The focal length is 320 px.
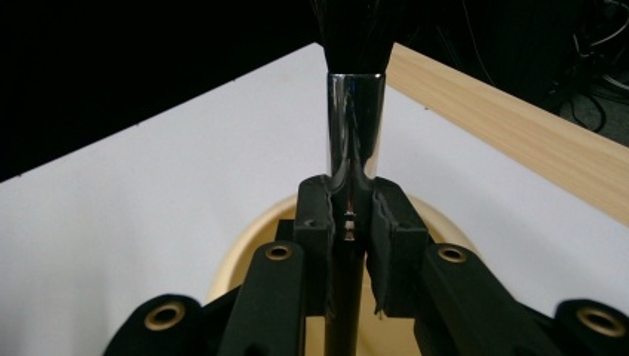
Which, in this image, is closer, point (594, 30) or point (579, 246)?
point (579, 246)

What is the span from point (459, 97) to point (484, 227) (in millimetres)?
178

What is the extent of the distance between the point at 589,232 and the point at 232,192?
0.257 m

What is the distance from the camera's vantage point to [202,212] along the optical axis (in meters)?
0.268

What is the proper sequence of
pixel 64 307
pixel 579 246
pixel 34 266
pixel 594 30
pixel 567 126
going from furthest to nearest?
pixel 594 30 → pixel 567 126 → pixel 34 266 → pixel 64 307 → pixel 579 246

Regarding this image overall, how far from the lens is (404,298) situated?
7.5 cm

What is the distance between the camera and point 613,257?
7.47 inches

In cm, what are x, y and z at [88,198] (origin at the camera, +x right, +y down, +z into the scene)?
(-21.4, 1.9, 30.3)

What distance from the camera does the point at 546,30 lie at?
39.59 inches

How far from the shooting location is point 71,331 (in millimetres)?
219

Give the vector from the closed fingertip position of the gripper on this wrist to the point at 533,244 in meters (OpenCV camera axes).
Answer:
(0.130, 0.035, 0.090)

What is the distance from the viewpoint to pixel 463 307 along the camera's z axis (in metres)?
0.053

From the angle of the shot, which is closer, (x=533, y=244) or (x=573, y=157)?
(x=533, y=244)

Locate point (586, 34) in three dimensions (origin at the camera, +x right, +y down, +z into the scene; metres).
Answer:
(0.942, -0.495, 1.108)

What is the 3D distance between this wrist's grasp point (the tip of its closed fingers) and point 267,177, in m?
0.176

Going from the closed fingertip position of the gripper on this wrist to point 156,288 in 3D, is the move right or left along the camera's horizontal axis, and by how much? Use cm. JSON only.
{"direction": "left", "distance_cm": 12.1}

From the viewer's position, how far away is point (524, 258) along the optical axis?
197 millimetres

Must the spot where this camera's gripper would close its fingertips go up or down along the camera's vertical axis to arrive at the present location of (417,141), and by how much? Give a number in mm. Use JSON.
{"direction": "up", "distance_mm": 38}

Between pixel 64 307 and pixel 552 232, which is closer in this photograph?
pixel 552 232

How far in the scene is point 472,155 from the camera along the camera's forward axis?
0.848 ft

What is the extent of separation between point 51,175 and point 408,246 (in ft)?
1.295

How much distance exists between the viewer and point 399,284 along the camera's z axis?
0.074m

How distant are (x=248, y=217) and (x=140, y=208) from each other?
0.344ft

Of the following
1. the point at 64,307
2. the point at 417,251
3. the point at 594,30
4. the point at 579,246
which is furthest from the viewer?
the point at 594,30

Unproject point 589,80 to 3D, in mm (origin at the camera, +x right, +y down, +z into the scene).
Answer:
(1033, -364, 1200)

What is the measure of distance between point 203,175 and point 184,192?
0.022 m

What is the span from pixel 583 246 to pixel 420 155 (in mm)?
122
